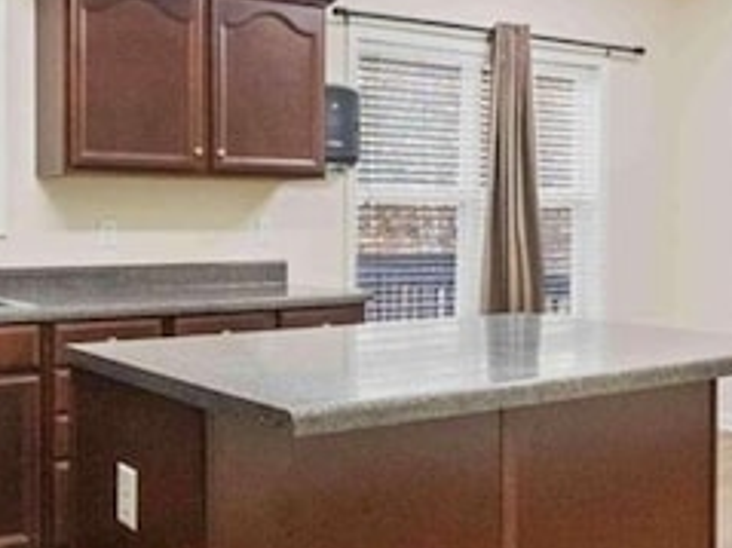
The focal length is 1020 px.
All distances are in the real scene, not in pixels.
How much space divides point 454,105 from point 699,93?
1.72 metres

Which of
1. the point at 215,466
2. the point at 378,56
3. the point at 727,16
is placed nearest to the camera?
the point at 215,466

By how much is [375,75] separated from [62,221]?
1.85 m

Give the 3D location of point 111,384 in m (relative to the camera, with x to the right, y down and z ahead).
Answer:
(-0.54, 0.23, 2.10)

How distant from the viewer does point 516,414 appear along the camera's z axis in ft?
7.42

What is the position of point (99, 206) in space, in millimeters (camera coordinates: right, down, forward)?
(-1092, -276, 4038)

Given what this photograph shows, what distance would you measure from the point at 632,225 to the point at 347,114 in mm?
2276

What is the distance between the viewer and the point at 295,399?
5.58 ft

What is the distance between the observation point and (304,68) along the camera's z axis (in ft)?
14.1

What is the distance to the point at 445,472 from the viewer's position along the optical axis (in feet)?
7.00

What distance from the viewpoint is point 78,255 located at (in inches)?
156

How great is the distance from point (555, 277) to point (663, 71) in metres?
1.46

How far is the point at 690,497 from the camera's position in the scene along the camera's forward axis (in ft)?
8.89

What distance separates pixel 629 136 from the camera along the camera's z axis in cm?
626

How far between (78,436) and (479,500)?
0.89 m

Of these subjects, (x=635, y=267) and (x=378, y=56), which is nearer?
(x=378, y=56)

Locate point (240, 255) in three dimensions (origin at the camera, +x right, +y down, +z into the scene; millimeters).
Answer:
(-570, -82, 4507)

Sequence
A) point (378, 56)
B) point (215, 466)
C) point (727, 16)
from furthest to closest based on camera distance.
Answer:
1. point (727, 16)
2. point (378, 56)
3. point (215, 466)

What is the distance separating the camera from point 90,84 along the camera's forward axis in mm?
3654

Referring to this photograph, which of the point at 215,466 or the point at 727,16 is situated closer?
the point at 215,466

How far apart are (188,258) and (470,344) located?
208 centimetres

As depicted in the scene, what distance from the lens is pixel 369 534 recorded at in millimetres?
2015
